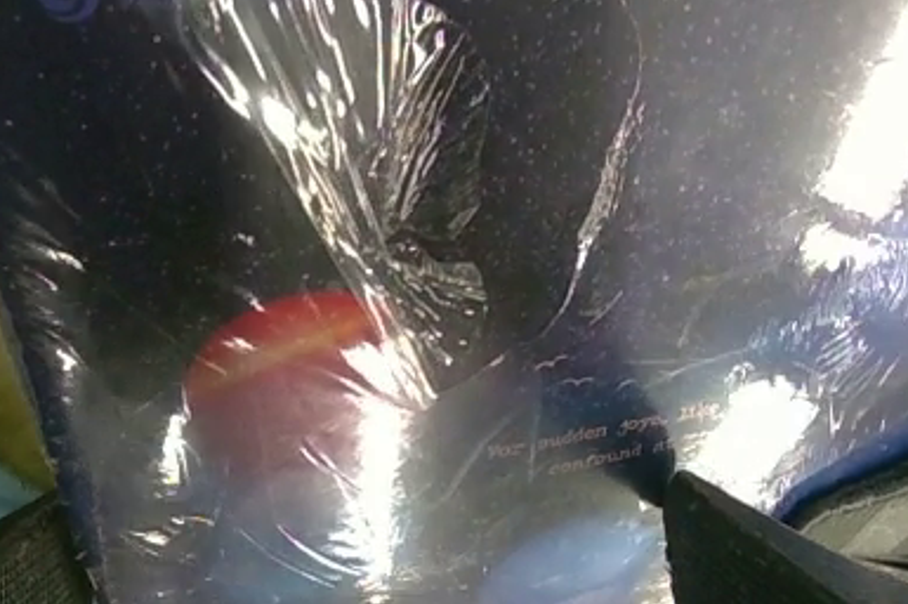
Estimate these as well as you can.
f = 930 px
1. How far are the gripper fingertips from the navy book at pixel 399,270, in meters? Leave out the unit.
0.052
